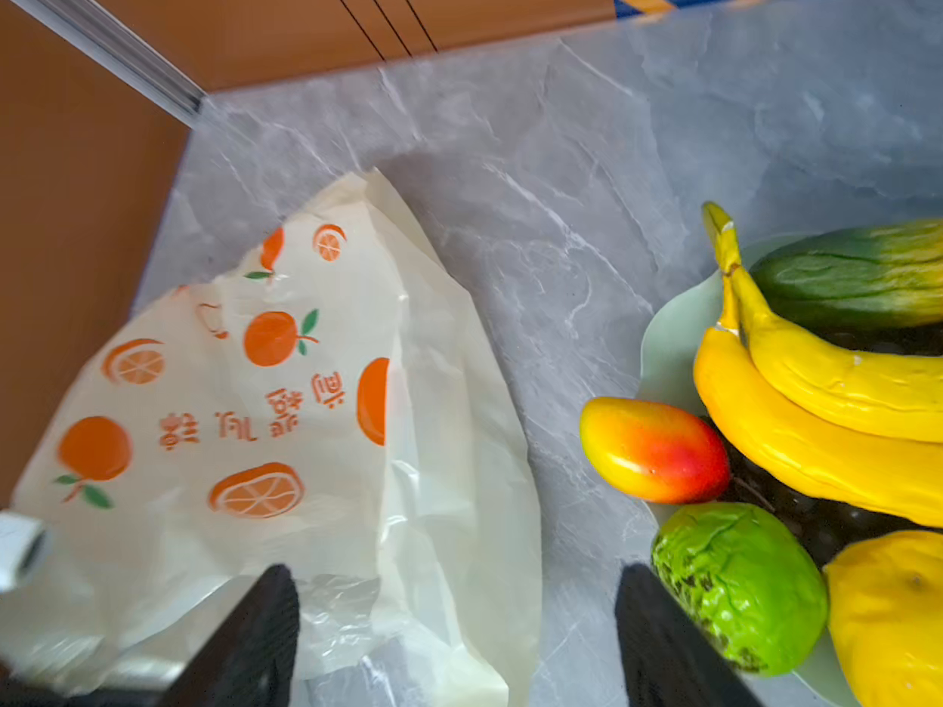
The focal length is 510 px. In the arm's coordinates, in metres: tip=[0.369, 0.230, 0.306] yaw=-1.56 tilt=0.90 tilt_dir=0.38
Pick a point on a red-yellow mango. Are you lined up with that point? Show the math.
Red-yellow mango: pixel (655, 449)
Going straight down, the gripper lands at: (646, 535)
Offset right in the picture ≈ 0.019 m
Offset up in the picture ≈ 0.043 m
Picture right, in the arm's axes = (cos(yaw), sin(yaw)) = (cos(-1.56), sin(-1.56)) = (0.011, -1.000)
Picture up, in the arm's axes = (-sin(yaw), cos(yaw)) = (1.000, 0.011)
Move = offset right × picture right + offset up × picture up = 0.019 × (0.011, -1.000) + 0.043 × (1.000, 0.011) = (0.043, -0.019) m
Target = tip + move = (0.369, 0.230) + (0.043, -0.019) = (0.412, 0.211) m
Distance to move = √(0.043² + (-0.019)²) = 0.047 m
Lined up (within 0.02 m)? 0.047 ≥ 0.02, so no
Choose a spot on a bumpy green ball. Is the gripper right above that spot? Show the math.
Bumpy green ball: pixel (740, 587)
Going straight down, the gripper lands at: (646, 535)
Offset right in the picture ≈ 0.050 m
Offset up in the picture ≈ -0.015 m
Picture right, in the arm's axes = (cos(yaw), sin(yaw)) = (cos(-1.56), sin(-1.56)) = (0.011, -1.000)
Picture up, in the arm's axes = (-sin(yaw), cos(yaw)) = (1.000, 0.011)
Move = offset right × picture right + offset up × picture up = 0.050 × (0.011, -1.000) + (-0.015) × (1.000, 0.011) = (-0.014, -0.050) m
Target = tip + move = (0.369, 0.230) + (-0.014, -0.050) = (0.355, 0.180) m
Distance to move = √((-0.014)² + (-0.050)²) = 0.052 m
Lined up (within 0.02 m)? 0.052 ≥ 0.02, so no
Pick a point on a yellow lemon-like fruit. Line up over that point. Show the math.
Yellow lemon-like fruit: pixel (940, 645)
Going straight down, the gripper lands at: (646, 535)
Offset right in the picture ≈ 0.114 m
Offset up in the picture ≈ -0.028 m
Picture right, in the arm's axes = (cos(yaw), sin(yaw)) = (cos(-1.56), sin(-1.56)) = (0.011, -1.000)
Picture up, in the arm's axes = (-sin(yaw), cos(yaw)) = (1.000, 0.011)
Move = offset right × picture right + offset up × picture up = 0.114 × (0.011, -1.000) + (-0.028) × (1.000, 0.011) = (-0.027, -0.114) m
Target = tip + move = (0.369, 0.230) + (-0.027, -0.114) = (0.342, 0.116) m
Distance to move = √((-0.027)² + (-0.114)²) = 0.117 m
Lined up to begin with (within 0.02 m)? 0.117 ≥ 0.02, so no
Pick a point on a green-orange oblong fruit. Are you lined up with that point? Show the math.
Green-orange oblong fruit: pixel (910, 270)
Going straight down, the gripper lands at: (646, 535)
Offset right in the picture ≈ 0.144 m
Offset up in the picture ≈ 0.116 m
Picture right, in the arm's axes = (cos(yaw), sin(yaw)) = (cos(-1.56), sin(-1.56)) = (0.011, -1.000)
Picture up, in the arm's axes = (-sin(yaw), cos(yaw)) = (1.000, 0.011)
Move = offset right × picture right + offset up × picture up = 0.144 × (0.011, -1.000) + 0.116 × (1.000, 0.011) = (0.118, -0.143) m
Target = tip + move = (0.369, 0.230) + (0.118, -0.143) = (0.487, 0.087) m
Distance to move = √(0.118² + (-0.143)²) = 0.185 m
Lined up (within 0.02 m)? 0.185 ≥ 0.02, so no
